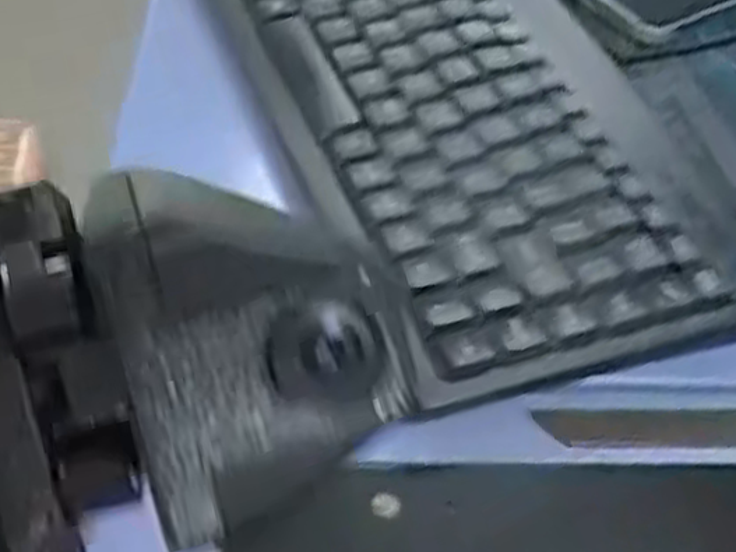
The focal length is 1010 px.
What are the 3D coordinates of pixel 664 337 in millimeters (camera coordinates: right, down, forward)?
(99, 21, 348)

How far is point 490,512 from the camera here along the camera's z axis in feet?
1.03

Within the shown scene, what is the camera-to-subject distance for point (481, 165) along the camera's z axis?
1.268 ft

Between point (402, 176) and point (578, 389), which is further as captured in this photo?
point (402, 176)

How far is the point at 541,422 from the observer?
0.33m

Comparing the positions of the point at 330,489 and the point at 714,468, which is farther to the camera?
the point at 714,468

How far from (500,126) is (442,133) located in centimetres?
2.3

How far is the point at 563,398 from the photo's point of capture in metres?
0.34

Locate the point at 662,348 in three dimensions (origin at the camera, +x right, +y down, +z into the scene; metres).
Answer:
(0.099, 0.025, 0.349)

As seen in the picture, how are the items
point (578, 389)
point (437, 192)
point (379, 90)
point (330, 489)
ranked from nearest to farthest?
point (330, 489), point (578, 389), point (437, 192), point (379, 90)

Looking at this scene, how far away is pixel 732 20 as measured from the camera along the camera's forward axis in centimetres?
51.0

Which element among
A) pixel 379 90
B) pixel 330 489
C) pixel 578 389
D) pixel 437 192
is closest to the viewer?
pixel 330 489

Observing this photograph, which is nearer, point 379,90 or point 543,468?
point 543,468

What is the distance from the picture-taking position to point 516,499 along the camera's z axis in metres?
0.32

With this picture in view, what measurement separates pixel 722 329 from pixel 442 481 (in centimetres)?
11.3

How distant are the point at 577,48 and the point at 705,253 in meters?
0.13

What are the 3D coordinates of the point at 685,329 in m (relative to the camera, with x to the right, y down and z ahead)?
(0.106, 0.018, 0.350)

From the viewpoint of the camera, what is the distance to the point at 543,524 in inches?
12.37

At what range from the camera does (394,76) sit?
0.42 meters

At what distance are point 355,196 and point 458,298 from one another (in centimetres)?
5.7

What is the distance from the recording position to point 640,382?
1.134ft

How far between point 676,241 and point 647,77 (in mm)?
133

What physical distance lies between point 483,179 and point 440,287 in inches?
2.13
